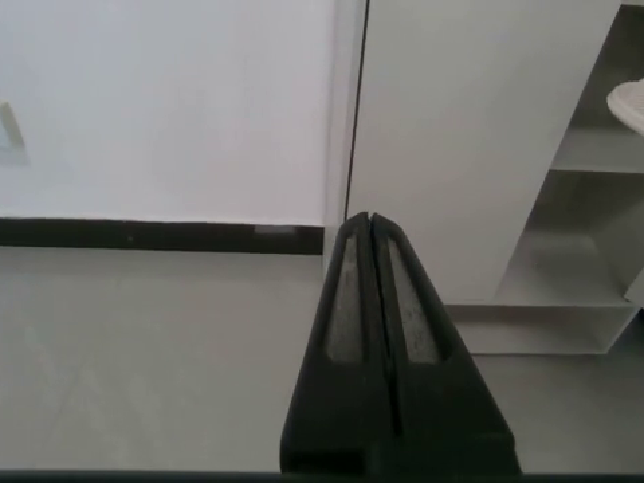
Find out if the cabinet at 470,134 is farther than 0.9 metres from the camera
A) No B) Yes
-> A) No
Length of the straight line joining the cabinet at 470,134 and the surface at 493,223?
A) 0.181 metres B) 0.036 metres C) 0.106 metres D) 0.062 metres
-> C) 0.106 metres
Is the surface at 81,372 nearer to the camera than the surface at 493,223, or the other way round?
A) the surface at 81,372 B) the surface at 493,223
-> B) the surface at 493,223
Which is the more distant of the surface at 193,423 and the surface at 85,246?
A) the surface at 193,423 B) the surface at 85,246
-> B) the surface at 85,246
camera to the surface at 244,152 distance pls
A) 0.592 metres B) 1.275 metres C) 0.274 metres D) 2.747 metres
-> A) 0.592 metres
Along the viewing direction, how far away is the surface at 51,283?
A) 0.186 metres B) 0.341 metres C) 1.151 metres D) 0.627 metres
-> D) 0.627 metres
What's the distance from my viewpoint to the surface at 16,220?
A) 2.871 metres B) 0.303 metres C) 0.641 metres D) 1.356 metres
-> C) 0.641 metres
